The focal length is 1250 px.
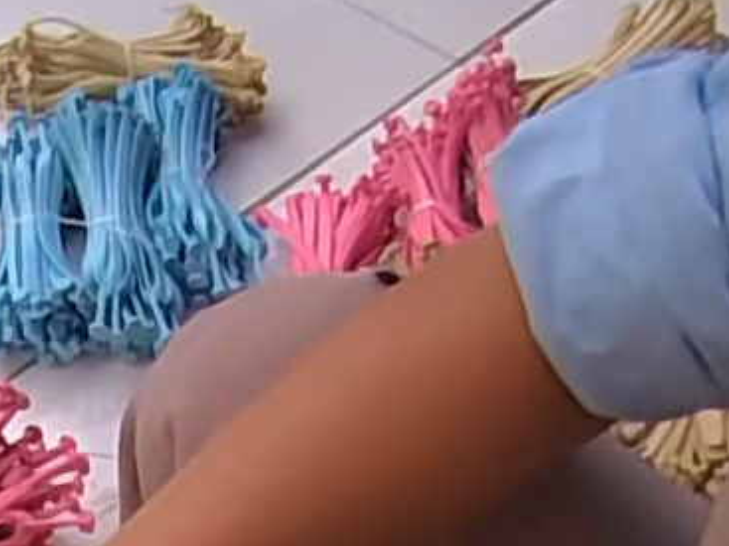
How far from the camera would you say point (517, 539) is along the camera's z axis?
40.5 centimetres

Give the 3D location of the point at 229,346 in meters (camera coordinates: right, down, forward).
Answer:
(-0.043, 0.023, 0.394)

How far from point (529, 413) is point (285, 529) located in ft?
0.228

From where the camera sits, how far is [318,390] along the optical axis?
32.7cm

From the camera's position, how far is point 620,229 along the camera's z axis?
12.23 inches

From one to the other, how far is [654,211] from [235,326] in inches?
5.64

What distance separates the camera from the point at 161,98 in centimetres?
93.9

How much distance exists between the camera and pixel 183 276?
843 millimetres

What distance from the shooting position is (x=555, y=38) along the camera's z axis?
1239mm

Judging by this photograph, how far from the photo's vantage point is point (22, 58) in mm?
940

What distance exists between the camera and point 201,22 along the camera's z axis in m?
0.992

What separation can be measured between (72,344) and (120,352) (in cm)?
3.3

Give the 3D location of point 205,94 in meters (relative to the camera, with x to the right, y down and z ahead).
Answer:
(-0.119, -0.131, 0.932)

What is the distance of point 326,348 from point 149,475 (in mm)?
94

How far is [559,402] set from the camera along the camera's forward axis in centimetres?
34.1

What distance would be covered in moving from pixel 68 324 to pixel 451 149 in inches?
12.37

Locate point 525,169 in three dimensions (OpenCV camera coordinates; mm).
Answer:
(37, -25, 328)
